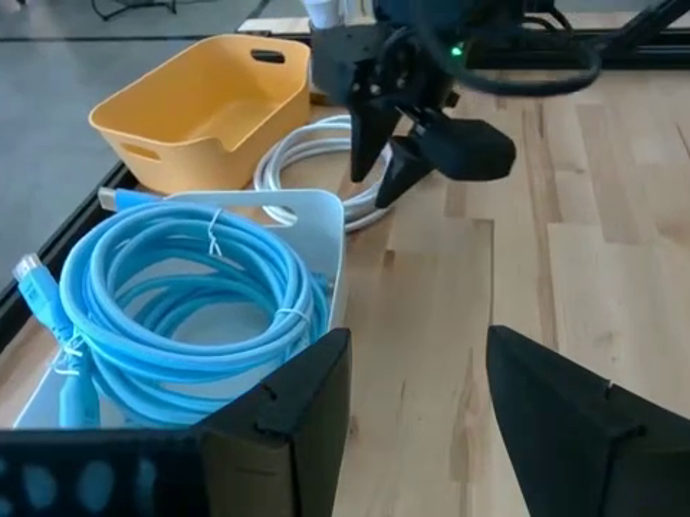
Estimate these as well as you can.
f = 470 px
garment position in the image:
not visible
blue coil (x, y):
(186, 293)
